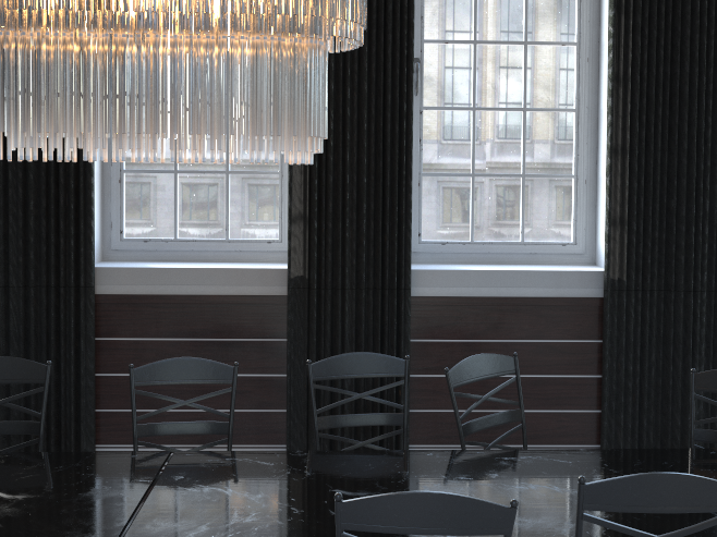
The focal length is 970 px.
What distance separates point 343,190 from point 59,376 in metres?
1.63

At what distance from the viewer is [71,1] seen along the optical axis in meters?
2.61

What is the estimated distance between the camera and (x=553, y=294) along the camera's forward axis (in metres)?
4.71

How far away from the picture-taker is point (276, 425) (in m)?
4.77

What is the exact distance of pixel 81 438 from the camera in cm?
468

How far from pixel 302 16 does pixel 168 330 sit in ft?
7.91

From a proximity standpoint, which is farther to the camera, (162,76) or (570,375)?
(570,375)

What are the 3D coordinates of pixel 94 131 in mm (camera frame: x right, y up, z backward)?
(-740, 386, -2721)

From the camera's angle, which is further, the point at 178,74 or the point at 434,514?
the point at 178,74

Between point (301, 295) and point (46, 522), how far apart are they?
6.96 feet

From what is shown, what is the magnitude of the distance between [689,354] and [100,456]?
2.81 meters

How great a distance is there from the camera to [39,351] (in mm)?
4686

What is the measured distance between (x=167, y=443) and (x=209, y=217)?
1.16 meters

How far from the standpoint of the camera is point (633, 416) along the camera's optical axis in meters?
4.72

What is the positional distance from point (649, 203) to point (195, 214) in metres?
2.29

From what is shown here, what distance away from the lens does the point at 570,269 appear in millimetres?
4752

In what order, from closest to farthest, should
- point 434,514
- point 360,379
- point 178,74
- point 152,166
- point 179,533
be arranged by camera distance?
point 434,514 < point 179,533 < point 178,74 < point 360,379 < point 152,166

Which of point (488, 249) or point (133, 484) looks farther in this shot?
point (488, 249)

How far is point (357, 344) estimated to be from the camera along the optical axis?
4.68 m

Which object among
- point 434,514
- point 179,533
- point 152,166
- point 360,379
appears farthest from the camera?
point 152,166

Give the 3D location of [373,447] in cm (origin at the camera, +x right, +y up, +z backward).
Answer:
(6, -71, -386)

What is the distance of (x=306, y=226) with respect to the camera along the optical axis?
15.1 ft

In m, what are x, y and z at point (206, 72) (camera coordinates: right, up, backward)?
(-0.42, 0.55, -2.69)
